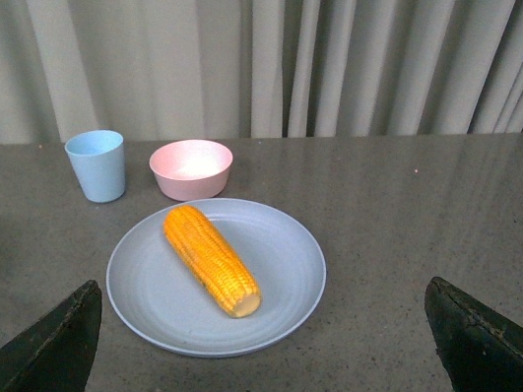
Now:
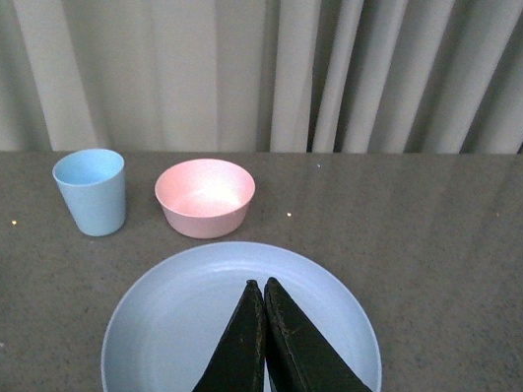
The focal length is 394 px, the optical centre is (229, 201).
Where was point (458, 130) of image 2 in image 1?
[413, 113]
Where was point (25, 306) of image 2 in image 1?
[43, 252]
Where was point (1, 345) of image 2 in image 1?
[26, 278]
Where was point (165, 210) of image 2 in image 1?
[158, 177]
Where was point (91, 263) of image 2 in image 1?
[96, 222]
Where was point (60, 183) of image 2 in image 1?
[71, 154]
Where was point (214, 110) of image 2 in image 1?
[200, 101]
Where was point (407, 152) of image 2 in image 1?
[372, 136]
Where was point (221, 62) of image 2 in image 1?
[204, 59]
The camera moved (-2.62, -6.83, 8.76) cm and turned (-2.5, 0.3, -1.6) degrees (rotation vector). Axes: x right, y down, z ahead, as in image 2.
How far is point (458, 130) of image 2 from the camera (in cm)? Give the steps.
Match in image 1: (413, 113)
Lens distortion: small
With the camera's turn undone = (413, 113) rotated by (2.5, -0.3, 1.6) degrees = (415, 100)
Shift in x = 415 - 458 = -43 px
Pixels from centre = 415 - 229 = 186 px
Depth = (focal length * move right - pixels from centre * move ahead) / shift = (394 * (-2.62) - 186 * 8.76) / (-43) = (-1032.28 - 1629.36) / (-43) = -2661.64 / (-43) = 61.9 cm
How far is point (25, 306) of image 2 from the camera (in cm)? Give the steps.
Match in image 1: (43, 252)
Lens distortion: small
With the camera's turn undone = (43, 252) rotated by (2.5, -0.3, 1.6) degrees = (40, 229)
Shift in y = 229 - 306 = -77 px
Pixels from centre = 229 - 201 = 28 px
Depth = (focal length * move down - pixels from centre * move ahead) / shift = (394 * (-6.83) - 28 * 8.76) / (-77) = (-2691.02 - 245.28) / (-77) = -2936.3 / (-77) = 38.1 cm
